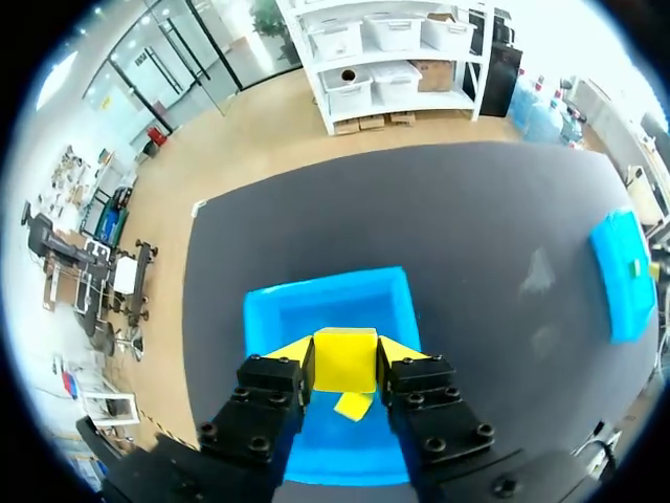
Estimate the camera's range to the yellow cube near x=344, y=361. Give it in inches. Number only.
4
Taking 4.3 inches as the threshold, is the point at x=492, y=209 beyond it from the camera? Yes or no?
Yes
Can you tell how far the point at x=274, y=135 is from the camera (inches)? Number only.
61
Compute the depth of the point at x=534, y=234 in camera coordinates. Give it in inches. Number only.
9
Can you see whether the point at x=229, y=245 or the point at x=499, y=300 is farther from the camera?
point at x=229, y=245
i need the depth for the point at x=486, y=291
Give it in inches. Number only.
9
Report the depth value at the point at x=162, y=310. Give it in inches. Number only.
48
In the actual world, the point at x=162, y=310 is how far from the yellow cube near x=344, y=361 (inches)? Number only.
71
